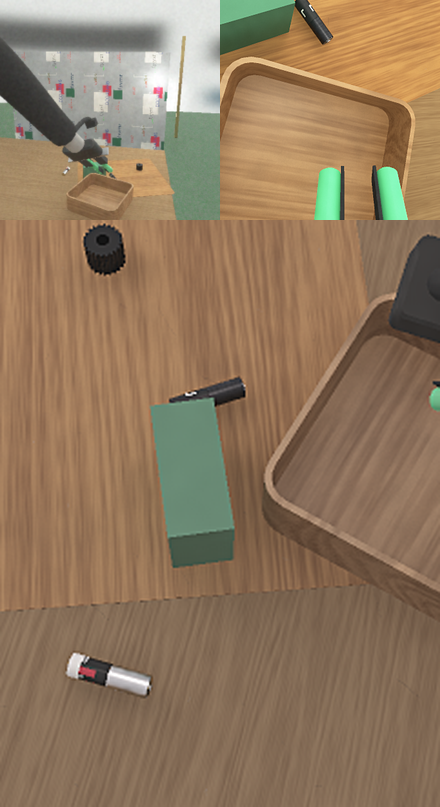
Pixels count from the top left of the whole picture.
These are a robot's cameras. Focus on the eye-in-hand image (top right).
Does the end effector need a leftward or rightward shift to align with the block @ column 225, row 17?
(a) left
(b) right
(a)
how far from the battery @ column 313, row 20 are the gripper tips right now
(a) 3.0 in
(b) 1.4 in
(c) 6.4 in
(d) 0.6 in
(c)
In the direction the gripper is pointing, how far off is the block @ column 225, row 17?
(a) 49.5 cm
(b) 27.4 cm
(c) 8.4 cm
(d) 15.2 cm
(c)
